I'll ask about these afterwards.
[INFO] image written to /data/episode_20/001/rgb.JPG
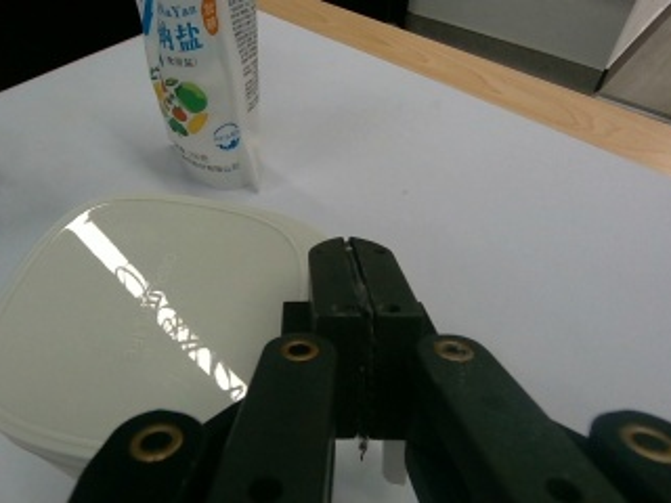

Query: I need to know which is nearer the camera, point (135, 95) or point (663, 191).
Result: point (663, 191)
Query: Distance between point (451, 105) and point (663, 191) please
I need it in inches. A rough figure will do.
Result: approximately 6 in
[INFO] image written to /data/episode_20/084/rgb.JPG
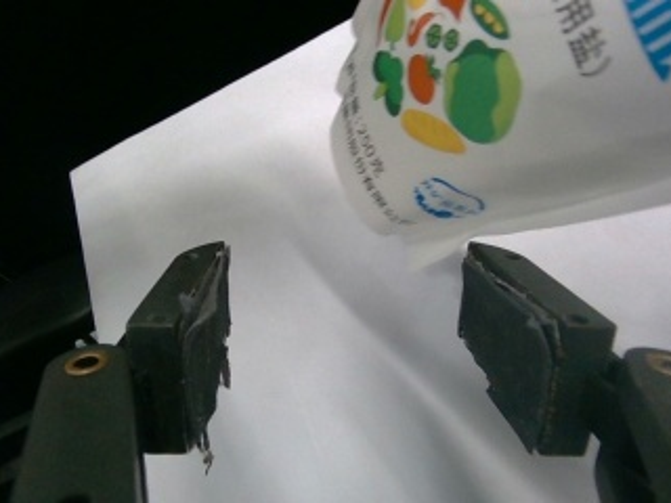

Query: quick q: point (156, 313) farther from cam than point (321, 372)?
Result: no
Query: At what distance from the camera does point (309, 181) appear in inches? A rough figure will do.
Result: approximately 10 in
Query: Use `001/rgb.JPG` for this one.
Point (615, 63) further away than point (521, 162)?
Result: yes
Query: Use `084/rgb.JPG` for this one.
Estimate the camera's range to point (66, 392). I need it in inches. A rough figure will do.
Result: approximately 2 in
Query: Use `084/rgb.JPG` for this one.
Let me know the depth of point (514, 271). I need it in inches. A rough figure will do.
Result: approximately 3 in
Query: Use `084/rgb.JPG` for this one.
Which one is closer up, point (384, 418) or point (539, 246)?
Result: point (384, 418)
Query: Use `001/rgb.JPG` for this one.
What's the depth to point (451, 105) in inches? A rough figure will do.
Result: approximately 15 in
